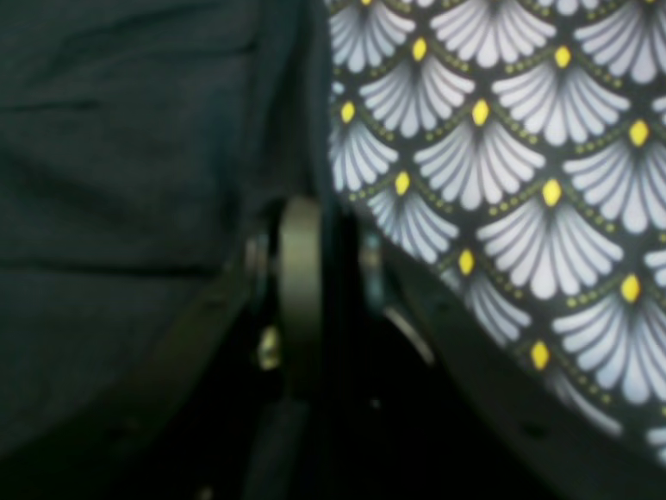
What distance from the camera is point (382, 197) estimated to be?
13.5cm

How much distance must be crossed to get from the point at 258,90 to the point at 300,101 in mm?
16

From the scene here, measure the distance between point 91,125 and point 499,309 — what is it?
0.462ft

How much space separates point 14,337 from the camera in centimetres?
14.3

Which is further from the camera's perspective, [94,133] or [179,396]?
[94,133]

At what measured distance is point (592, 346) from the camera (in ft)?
0.374

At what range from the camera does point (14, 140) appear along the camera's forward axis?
0.164 metres

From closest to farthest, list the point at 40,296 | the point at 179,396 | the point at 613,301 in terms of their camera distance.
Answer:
the point at 179,396, the point at 613,301, the point at 40,296

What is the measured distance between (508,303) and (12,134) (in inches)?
6.74

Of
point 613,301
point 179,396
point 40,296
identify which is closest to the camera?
point 179,396

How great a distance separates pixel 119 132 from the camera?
0.156 meters

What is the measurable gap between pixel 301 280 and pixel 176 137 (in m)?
0.080

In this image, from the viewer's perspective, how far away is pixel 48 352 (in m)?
0.139

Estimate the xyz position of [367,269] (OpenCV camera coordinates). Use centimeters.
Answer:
(0.7, 0.4, 9.3)

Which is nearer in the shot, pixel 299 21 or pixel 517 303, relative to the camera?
pixel 517 303

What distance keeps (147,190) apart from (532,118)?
115 mm

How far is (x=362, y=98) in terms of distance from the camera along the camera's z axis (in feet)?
0.473

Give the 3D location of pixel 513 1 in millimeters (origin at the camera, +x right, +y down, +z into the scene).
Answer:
(53, -73, 141)

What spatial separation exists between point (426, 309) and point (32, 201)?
0.140 metres

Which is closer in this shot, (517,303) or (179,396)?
(179,396)

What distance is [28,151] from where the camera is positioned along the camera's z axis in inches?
6.35

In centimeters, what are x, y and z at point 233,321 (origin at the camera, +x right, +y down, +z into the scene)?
(-1.7, 1.2, 8.1)

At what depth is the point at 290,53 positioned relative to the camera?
148 millimetres
